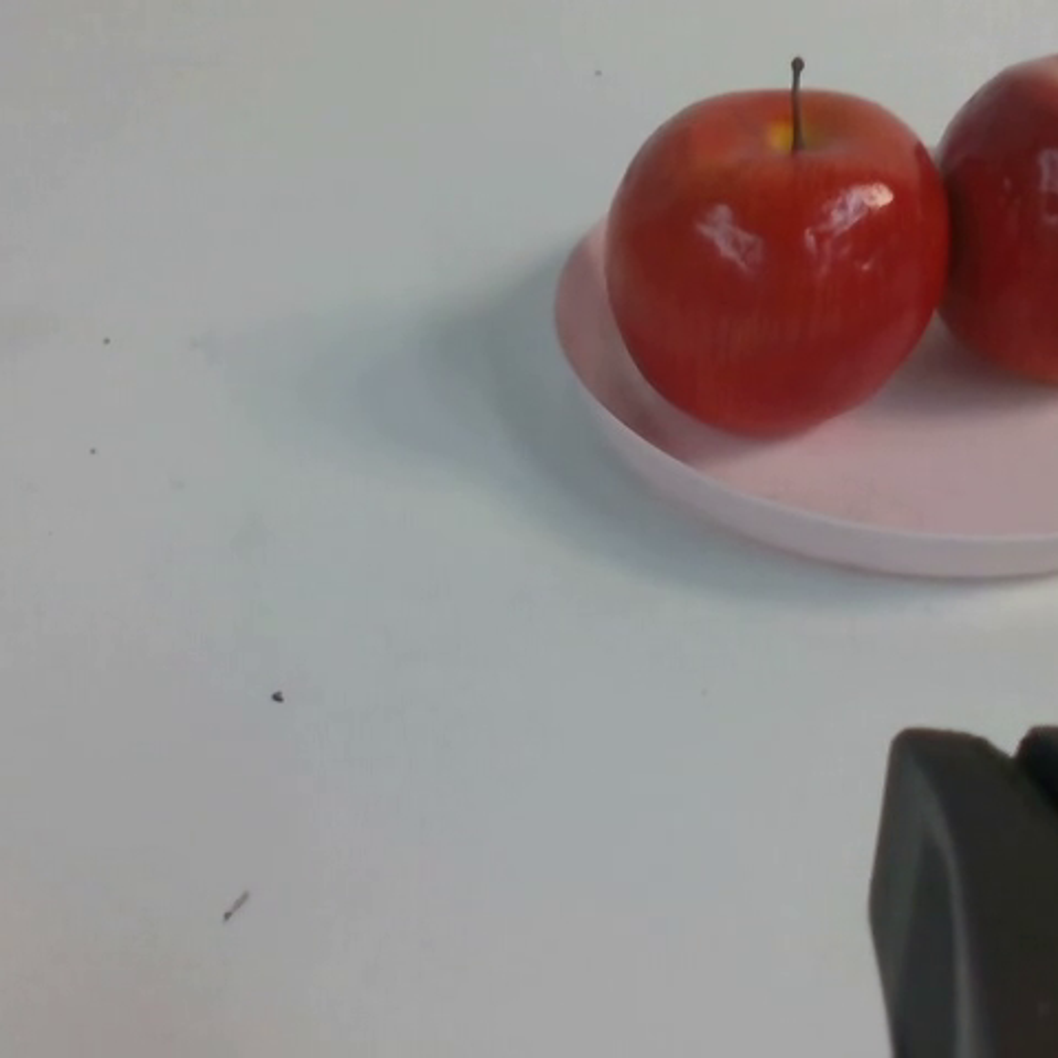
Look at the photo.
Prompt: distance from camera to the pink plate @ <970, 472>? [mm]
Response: About 328 millimetres.

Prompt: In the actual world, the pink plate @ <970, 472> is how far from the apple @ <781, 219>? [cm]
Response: About 8.6 centimetres.

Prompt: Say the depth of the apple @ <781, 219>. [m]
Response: About 0.289 metres.

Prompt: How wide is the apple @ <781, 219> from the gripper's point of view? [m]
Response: About 0.080 metres.

